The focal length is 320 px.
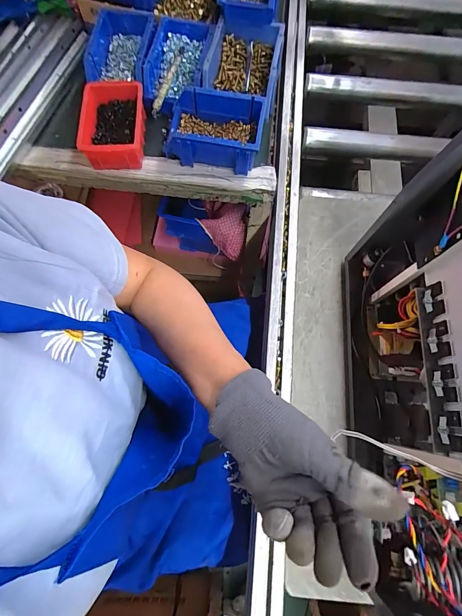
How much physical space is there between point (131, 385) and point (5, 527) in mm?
138

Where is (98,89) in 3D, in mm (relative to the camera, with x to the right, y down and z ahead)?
(-230, -380, 557)

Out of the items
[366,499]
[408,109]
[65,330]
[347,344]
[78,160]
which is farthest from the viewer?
[408,109]

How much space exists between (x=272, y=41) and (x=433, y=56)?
0.453 meters

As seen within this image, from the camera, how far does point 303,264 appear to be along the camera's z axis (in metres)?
0.543

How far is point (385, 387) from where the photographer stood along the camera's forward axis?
0.481m

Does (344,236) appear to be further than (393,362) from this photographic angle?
Yes

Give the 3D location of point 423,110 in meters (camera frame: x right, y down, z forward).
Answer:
(0.436, -0.447, 0.724)

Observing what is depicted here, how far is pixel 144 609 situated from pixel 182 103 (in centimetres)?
116.3

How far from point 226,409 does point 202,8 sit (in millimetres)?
785

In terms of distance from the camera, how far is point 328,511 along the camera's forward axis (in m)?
0.237

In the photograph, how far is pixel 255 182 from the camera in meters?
0.557

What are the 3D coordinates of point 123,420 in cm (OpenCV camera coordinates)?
(-9.4, 9.8, 28.1)

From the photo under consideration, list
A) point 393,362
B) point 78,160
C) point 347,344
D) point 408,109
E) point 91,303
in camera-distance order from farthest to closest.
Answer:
point 408,109 → point 78,160 → point 347,344 → point 393,362 → point 91,303

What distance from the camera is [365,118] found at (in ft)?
2.408

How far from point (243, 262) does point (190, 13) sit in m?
0.533

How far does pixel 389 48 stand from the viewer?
745 mm

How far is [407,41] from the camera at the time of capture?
0.730 m

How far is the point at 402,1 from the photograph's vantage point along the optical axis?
77.9 cm

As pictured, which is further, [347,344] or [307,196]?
[307,196]

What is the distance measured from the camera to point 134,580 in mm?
465

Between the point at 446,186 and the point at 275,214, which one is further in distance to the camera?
the point at 275,214

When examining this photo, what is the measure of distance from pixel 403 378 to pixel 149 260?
39.9 centimetres
